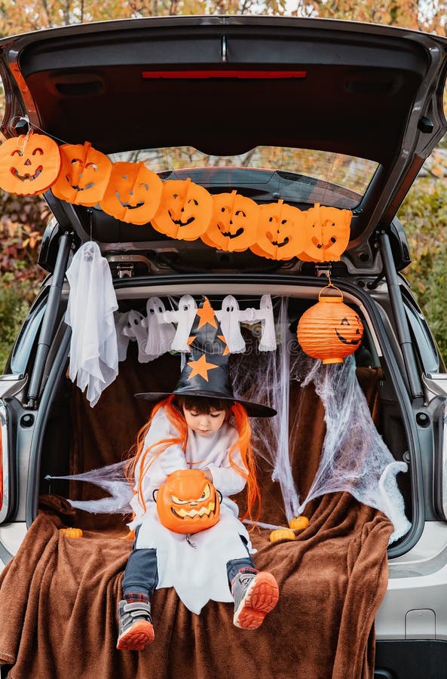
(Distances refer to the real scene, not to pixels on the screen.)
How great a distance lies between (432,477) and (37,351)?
5.26 feet

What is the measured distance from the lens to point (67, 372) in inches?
131

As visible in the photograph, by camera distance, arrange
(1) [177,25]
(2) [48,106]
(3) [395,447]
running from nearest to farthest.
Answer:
(1) [177,25], (2) [48,106], (3) [395,447]

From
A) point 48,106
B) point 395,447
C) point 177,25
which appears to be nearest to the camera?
point 177,25

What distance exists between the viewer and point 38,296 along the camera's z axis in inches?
135

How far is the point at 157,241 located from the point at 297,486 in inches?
53.6

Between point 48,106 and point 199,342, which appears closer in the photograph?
point 48,106

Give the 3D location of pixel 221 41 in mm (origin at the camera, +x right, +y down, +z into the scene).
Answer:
(-7, -923, 2248)

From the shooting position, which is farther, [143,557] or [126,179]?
[126,179]

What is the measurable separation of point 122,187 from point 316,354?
1133 millimetres

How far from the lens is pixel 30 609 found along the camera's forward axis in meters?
2.28

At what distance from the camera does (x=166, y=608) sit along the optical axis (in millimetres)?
2328

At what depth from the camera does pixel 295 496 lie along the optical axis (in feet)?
11.4

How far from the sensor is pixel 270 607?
2209 millimetres

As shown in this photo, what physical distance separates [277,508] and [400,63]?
211cm

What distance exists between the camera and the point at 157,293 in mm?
3346

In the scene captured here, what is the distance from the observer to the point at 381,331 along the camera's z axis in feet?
10.2

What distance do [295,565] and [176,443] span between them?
0.79 m

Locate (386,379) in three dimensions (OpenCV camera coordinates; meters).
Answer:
(0.72, 0.18, 3.21)

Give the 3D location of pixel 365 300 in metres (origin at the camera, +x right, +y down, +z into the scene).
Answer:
(0.63, -0.17, 3.23)

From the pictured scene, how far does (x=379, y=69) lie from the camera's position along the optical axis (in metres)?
2.36

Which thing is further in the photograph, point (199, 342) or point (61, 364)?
point (199, 342)

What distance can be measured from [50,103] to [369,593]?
1977 mm
